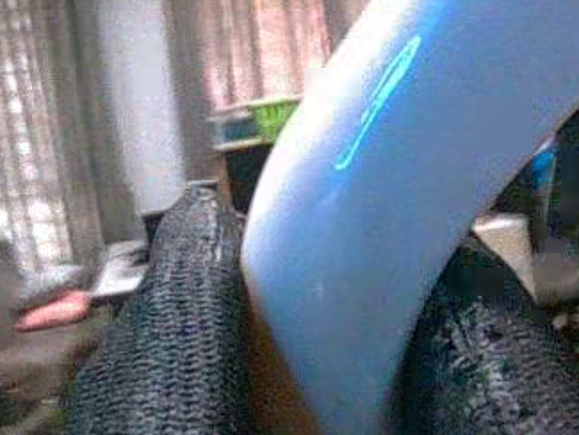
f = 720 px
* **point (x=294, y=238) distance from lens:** 2.7 in
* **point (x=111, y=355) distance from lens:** 2.5 in
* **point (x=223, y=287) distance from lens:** 2.8 in
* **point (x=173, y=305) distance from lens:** 2.6 in
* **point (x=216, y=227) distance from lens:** 3.1 in
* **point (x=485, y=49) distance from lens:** 2.7 in
